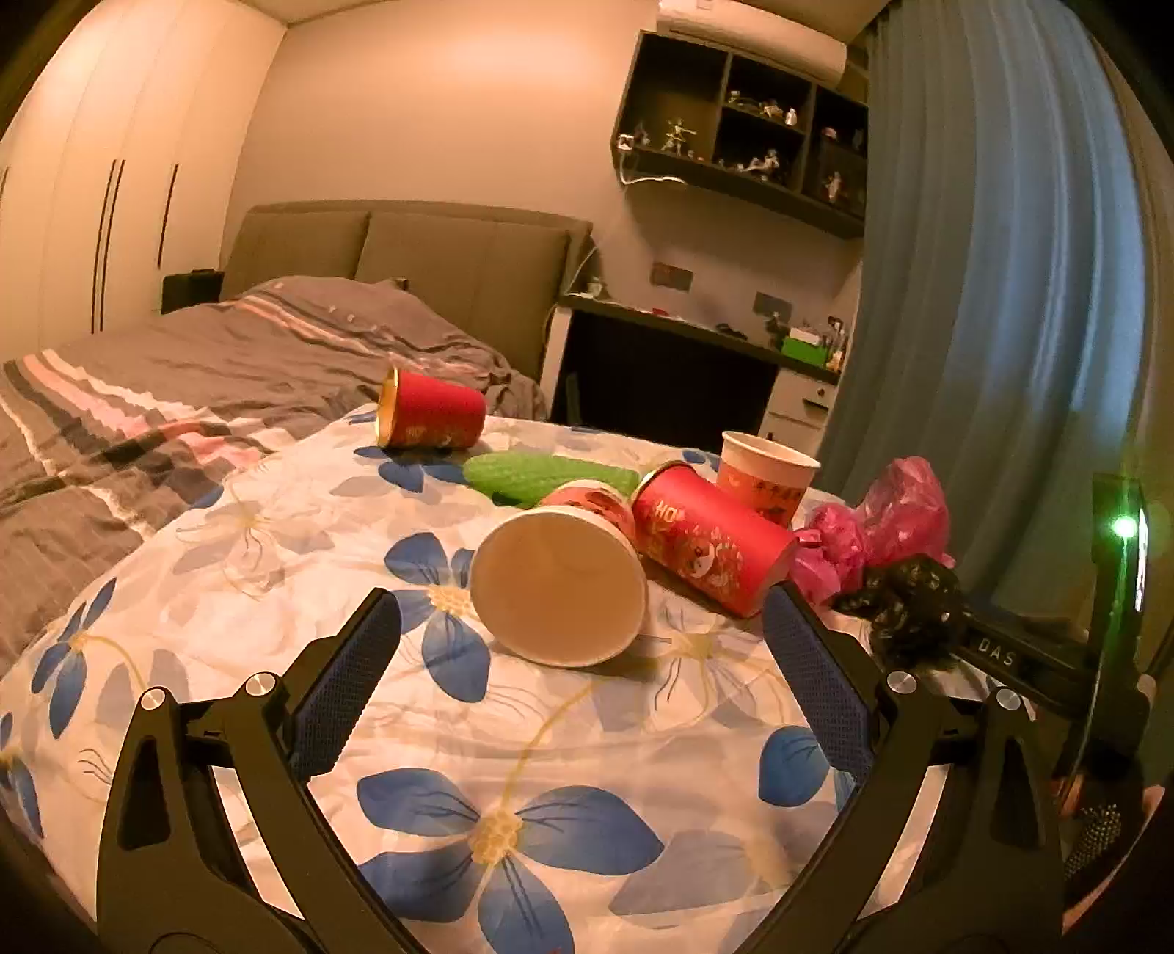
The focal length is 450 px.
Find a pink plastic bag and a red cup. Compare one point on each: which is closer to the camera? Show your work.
Pink plastic bag: pixel (902, 518), depth ≈ 23.8 cm
Red cup: pixel (422, 412), depth ≈ 33.6 cm
Compare the depths: 23.8 < 33.6
Closer: pink plastic bag
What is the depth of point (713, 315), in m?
1.772
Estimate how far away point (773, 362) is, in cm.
128.9
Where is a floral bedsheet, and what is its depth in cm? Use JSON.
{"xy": [642, 803], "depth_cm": 12.2}
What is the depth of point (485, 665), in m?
0.174
